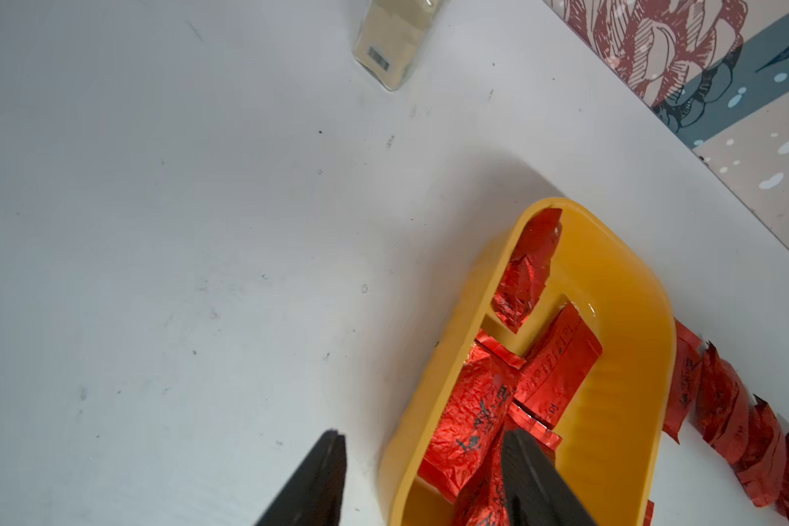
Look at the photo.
1. How far apart sideways are the gripper tips and the red foil sachet at (519, 290), and in what direction? A rough figure will do.
right: 6 cm
2. How far from the camera would you say the red foil sachet at (519, 290) is? A rough figure will do.
23 cm
